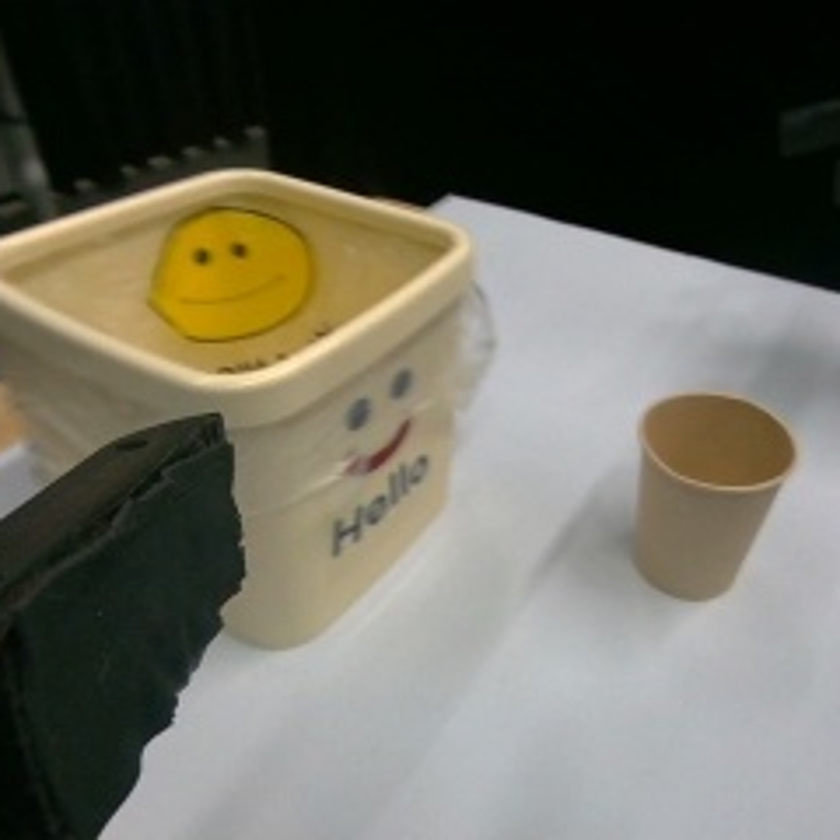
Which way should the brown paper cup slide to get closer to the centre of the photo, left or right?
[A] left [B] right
[A] left

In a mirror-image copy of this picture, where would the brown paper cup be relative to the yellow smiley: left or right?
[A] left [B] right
[A] left

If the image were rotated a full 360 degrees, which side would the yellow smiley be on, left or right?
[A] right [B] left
[B] left

